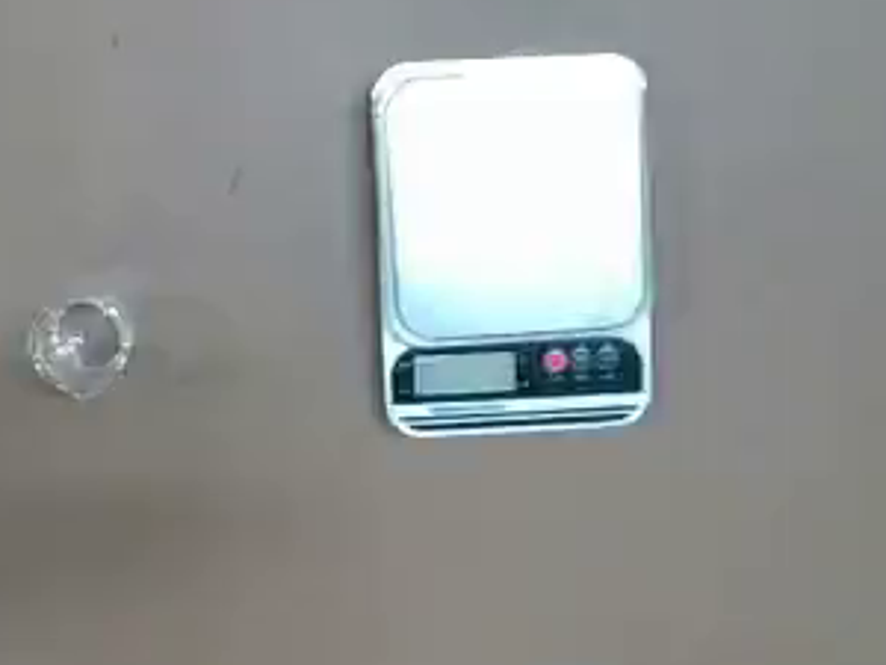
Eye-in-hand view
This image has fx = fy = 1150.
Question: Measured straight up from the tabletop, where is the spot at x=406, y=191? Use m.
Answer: Around 0.028 m.

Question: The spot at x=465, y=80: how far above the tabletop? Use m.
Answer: Around 0.029 m.

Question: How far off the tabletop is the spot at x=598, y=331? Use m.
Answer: Around 0.023 m.

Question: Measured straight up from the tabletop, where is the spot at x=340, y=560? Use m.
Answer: Around 0.000 m.

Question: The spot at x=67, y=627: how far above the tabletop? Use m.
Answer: Around 0.000 m.

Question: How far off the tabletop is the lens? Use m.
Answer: Around 0.635 m.

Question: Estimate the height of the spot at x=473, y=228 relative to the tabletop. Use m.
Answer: Around 0.029 m.

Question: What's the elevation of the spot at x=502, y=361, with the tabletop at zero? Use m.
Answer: Around 0.021 m.

